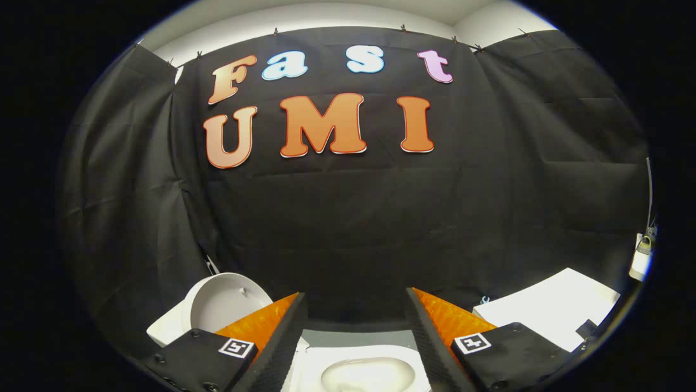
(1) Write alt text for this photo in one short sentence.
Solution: Fisheye view past two gripper fingers toward a black cloth backdrop with colorful letters reading "Fast UMI".
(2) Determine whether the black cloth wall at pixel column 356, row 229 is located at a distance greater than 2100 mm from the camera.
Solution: No
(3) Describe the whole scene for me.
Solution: A wide fisheye camera looks out past two black and orange gripper fingers, each with a small black-and-white marker near its base. Black cloth hangs across the background, with colorful letters spelling "Fast UMI" on it. Below are a round white object on the left, a white object with a rounded shape between the fingers, and a flat white surface on the right.
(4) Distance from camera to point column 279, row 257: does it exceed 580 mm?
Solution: Yes
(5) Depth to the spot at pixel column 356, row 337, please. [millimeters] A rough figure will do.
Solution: 1115
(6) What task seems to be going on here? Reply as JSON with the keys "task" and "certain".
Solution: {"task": "a gripper with open jaws is positioned over a white object with a rounded shape, perhaps to handle it", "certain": false}
